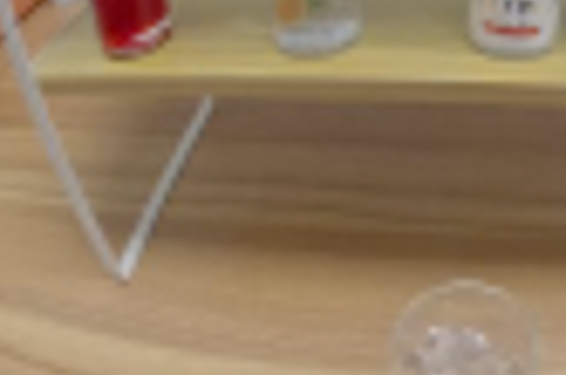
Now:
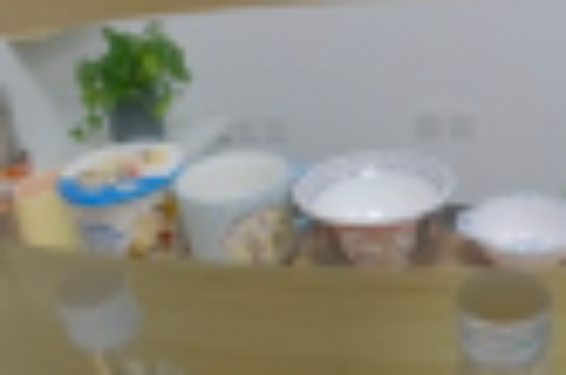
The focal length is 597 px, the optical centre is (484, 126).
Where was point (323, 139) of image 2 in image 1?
out of view
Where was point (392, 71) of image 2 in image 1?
out of view
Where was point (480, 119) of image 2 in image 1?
out of view
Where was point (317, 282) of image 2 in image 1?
out of view
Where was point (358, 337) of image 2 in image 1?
out of view
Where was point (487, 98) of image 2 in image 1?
out of view
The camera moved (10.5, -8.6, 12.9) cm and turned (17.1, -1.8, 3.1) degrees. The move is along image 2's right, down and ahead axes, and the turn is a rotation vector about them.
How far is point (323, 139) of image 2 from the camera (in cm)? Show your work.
Match in image 1: out of view, so can't triangulate
Depth ≈ 205.9 cm
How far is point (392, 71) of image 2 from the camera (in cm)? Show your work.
Match in image 1: out of view, so can't triangulate
Depth ≈ 197.6 cm
